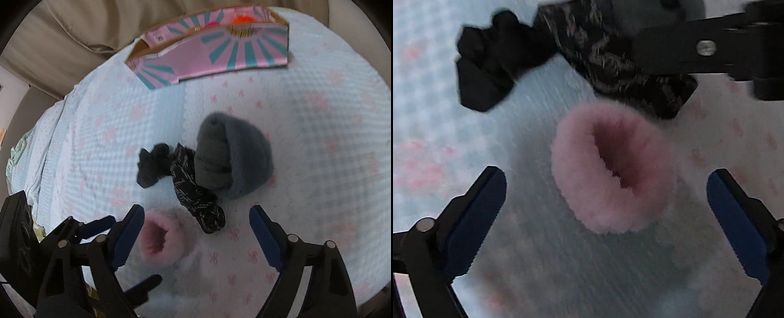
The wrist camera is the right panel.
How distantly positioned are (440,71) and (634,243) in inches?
6.84

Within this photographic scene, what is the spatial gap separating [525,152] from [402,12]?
17.4cm

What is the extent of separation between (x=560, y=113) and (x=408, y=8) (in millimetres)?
173

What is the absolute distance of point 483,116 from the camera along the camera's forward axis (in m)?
0.161

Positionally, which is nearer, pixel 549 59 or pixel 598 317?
pixel 598 317

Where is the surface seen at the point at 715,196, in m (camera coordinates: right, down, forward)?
(0.054, 0.018, 0.106)

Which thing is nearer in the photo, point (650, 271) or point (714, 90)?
point (650, 271)

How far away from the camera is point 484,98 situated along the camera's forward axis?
16.2 cm

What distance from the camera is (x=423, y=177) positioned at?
0.146 metres

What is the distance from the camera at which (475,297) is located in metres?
0.135

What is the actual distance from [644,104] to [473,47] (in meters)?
0.126

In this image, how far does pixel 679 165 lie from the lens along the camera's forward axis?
0.170 m

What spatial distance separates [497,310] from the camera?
0.445 feet

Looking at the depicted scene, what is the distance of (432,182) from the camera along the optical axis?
0.482ft

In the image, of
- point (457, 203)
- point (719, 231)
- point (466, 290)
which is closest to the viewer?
point (457, 203)

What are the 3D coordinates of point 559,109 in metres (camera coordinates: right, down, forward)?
(-0.019, -0.032, 0.169)

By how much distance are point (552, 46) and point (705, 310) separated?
21.7 centimetres

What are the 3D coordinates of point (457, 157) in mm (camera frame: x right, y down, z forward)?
(-82, 3, 153)

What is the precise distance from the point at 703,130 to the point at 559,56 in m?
0.117

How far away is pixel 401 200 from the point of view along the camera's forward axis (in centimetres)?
14.0

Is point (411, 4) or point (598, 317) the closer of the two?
point (598, 317)

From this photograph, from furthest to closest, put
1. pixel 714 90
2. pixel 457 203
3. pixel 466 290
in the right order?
1. pixel 714 90
2. pixel 466 290
3. pixel 457 203

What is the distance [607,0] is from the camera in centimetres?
16.6
